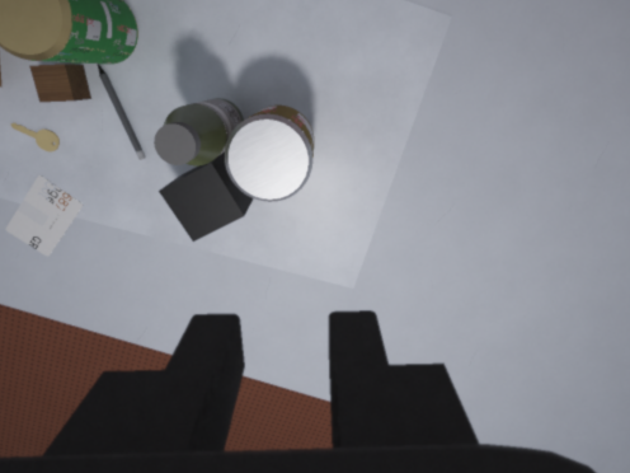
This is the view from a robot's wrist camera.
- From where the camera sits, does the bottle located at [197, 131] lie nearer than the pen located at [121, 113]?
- yes
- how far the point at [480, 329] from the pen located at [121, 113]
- Looks like 19.7 inches.
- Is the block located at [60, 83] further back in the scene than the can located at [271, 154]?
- yes
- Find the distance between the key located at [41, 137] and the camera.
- The key located at [41, 137] sits about 17.2 inches away.
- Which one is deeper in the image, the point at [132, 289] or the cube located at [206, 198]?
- It's the point at [132, 289].
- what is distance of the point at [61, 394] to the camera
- 58.3 inches.
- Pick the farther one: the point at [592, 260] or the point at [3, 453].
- That would be the point at [3, 453].
